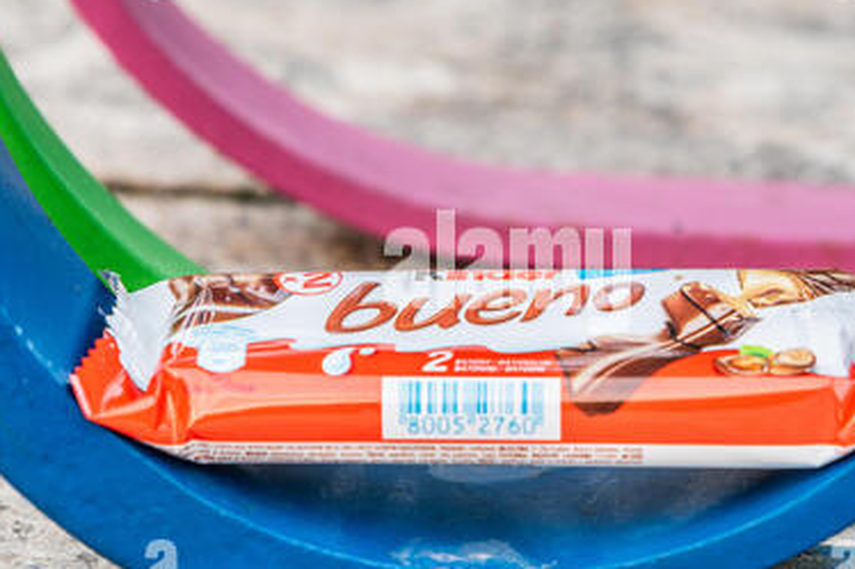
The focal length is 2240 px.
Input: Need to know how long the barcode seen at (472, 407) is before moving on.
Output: 2.9 centimetres
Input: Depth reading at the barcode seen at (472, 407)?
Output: 37.0 centimetres
